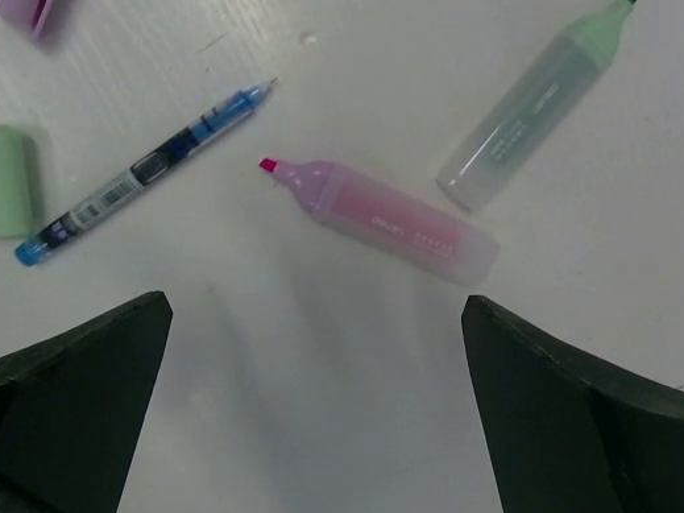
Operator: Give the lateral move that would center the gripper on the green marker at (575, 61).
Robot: Best guess: 9.9 cm to the right.
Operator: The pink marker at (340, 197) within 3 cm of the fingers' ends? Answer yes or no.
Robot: no
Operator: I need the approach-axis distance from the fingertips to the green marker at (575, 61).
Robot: Roughly 10.0 cm ahead of the tips.
